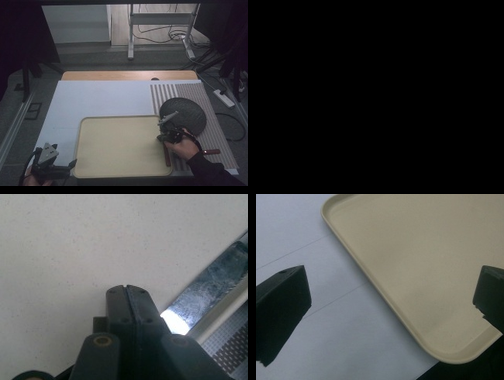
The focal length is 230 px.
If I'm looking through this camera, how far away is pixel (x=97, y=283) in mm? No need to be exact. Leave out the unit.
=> 118
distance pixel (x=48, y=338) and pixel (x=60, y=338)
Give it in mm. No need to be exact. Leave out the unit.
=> 6
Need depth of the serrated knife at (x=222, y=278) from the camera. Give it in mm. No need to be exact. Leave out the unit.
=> 116
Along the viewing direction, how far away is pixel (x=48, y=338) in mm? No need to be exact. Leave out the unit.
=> 113
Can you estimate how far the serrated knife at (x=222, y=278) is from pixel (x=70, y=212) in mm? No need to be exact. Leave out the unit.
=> 87
